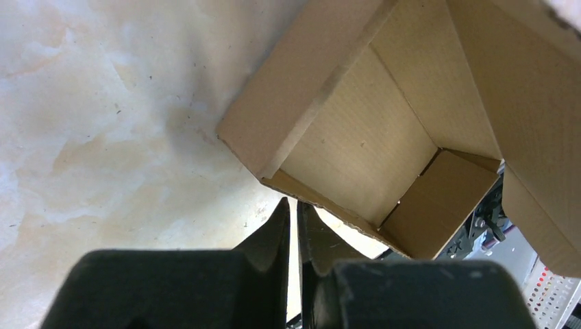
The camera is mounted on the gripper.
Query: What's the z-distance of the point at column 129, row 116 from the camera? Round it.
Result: 12 cm.
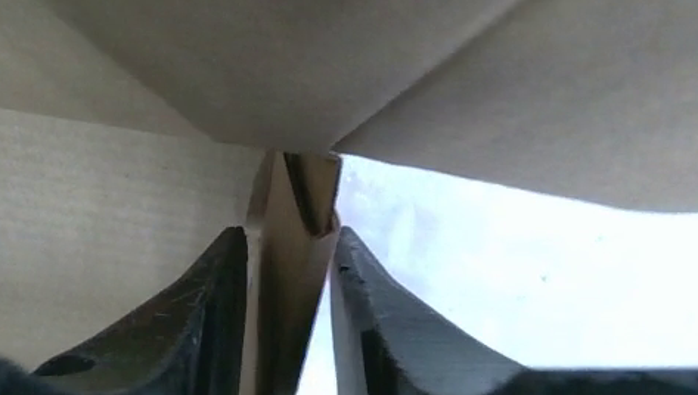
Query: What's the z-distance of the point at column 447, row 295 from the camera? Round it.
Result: 18 cm.
